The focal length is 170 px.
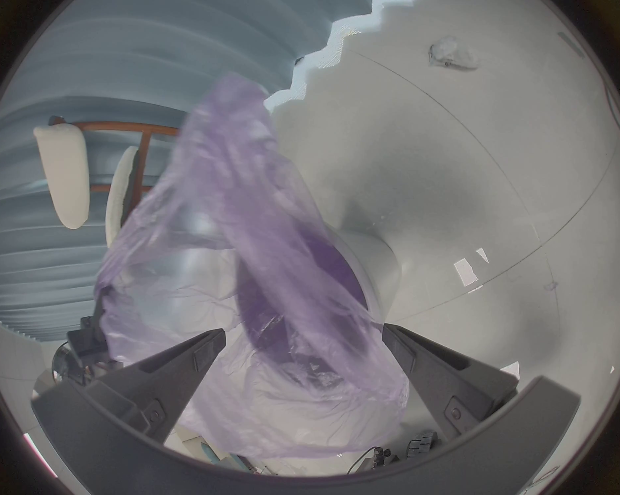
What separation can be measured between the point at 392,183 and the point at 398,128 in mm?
126

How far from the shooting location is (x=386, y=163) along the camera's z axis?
0.322 m

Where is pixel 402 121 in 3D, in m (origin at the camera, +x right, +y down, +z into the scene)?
(0.199, -0.270, 0.287)

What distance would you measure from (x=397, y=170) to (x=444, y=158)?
99 millimetres

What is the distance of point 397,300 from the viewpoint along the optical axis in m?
0.326

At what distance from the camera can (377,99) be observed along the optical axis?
30.8 centimetres

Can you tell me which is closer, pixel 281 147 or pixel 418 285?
pixel 418 285

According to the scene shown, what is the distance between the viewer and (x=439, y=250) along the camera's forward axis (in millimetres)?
273

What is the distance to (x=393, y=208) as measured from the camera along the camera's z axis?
324mm

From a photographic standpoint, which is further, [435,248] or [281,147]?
[281,147]

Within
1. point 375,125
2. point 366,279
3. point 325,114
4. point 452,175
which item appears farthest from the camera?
point 325,114

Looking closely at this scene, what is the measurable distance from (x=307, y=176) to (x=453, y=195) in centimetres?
35.2

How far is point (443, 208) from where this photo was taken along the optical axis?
10.40 inches

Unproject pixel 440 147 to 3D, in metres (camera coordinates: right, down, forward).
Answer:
(0.253, -0.193, 0.251)

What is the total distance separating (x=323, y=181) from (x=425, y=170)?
0.783 ft

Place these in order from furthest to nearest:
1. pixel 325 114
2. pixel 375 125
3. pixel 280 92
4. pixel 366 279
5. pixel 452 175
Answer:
pixel 280 92, pixel 325 114, pixel 375 125, pixel 452 175, pixel 366 279

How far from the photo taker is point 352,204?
378 mm

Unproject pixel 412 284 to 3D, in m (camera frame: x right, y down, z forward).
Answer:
(0.206, 0.073, 0.308)

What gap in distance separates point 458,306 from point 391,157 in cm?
32.7

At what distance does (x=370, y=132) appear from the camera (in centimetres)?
33.3

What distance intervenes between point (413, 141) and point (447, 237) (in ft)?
0.668

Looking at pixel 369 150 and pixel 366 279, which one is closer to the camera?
pixel 366 279

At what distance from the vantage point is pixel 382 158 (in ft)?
1.069
